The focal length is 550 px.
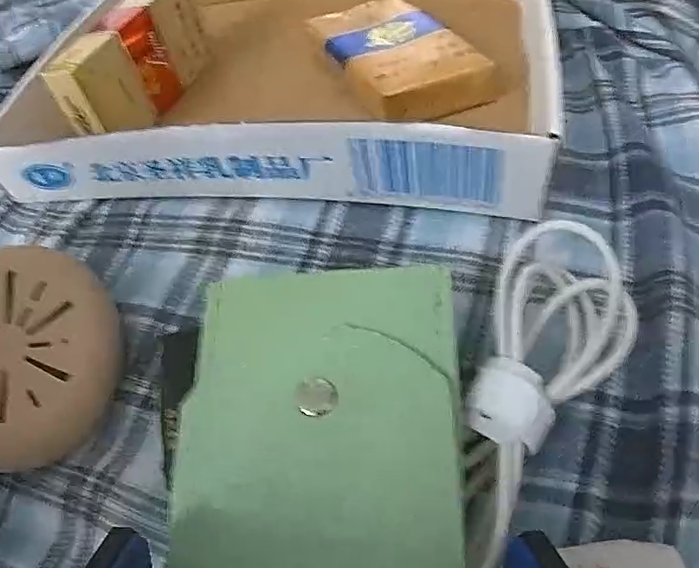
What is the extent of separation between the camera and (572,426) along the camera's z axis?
142 millimetres

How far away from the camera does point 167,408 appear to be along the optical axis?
14.0 cm

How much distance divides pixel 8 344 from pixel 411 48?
0.20 metres

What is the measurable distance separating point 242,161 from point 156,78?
9.3 cm

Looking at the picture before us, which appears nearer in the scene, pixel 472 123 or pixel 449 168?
pixel 449 168

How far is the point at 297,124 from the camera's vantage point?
168 mm

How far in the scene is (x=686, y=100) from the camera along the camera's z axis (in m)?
0.20

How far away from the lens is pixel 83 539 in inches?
5.55

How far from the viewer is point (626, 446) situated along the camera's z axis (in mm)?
135

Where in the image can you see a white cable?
(556, 349)

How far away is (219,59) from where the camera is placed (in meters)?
0.28

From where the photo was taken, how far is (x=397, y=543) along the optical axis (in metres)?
0.11

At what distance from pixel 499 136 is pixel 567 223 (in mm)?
44

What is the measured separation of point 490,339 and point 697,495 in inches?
3.06

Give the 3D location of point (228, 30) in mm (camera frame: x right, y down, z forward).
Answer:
(-67, -152, 292)

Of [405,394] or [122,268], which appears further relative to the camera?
[122,268]

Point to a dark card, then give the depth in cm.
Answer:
(176, 367), 14.7 cm

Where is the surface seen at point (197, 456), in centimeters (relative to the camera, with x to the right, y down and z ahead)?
(-3.7, 4.1, 12.4)

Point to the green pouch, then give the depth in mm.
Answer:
(321, 452), 121 mm

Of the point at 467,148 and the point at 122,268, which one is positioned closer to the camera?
the point at 467,148
